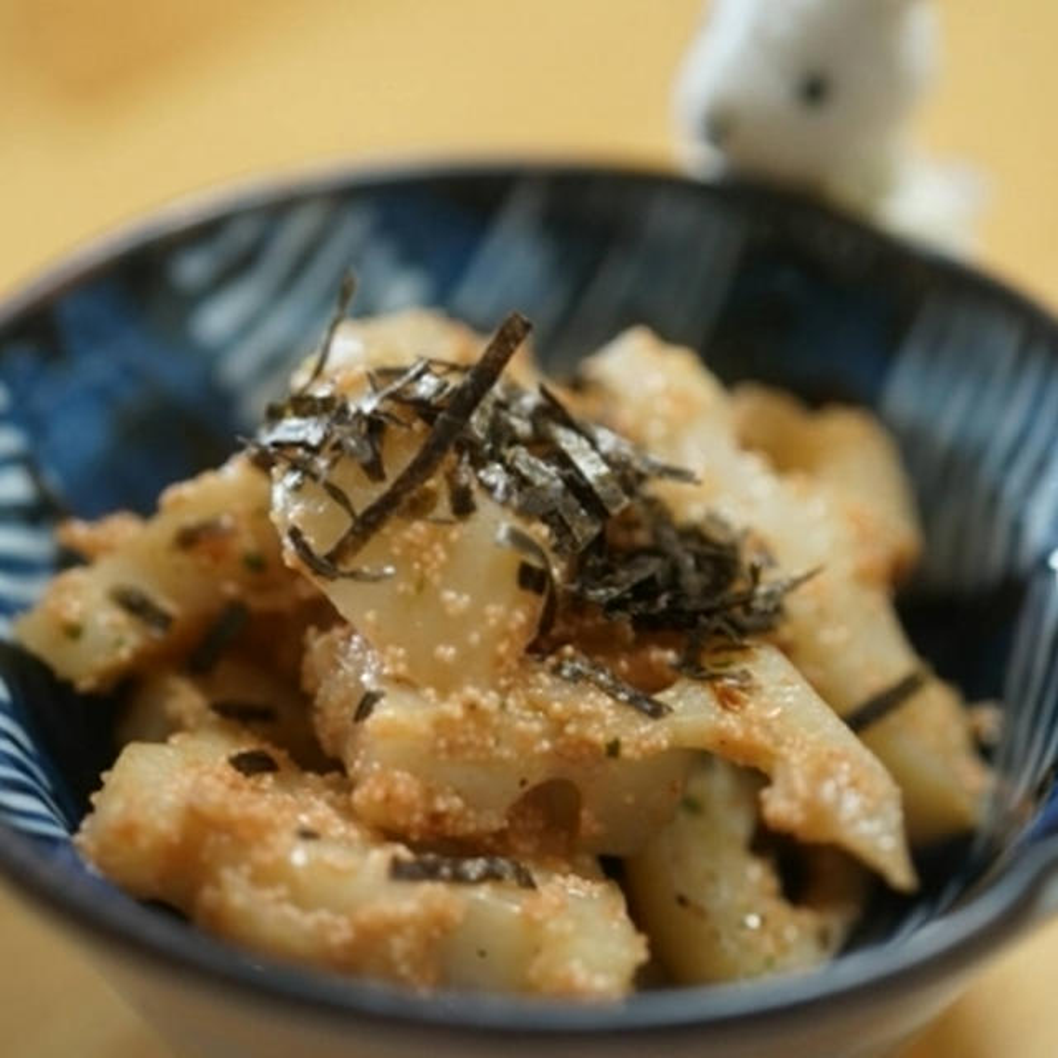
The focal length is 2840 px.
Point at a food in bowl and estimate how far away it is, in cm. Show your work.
Location: (514, 670)
Edge pixels: (19, 637), (957, 696)
Apparent size = √((957 − 19)² + (696 − 637)²) = 940 px
True size ≈ 8.9 cm
Depth = focal length × true size / apparent size = 2840 × 8.9 / 940 = 26.9 cm
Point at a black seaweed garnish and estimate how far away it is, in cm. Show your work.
Location: (539, 490)
Edge pixels: (301, 390), (772, 624)
Apparent size = √((772 − 301)² + (624 − 390)²) = 526 px
True size ≈ 5.0 cm
Depth = focal length × true size / apparent size = 2840 × 5.0 / 526 = 27.0 cm
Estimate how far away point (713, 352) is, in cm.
35.0
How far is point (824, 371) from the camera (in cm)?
34.4
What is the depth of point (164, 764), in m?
0.262
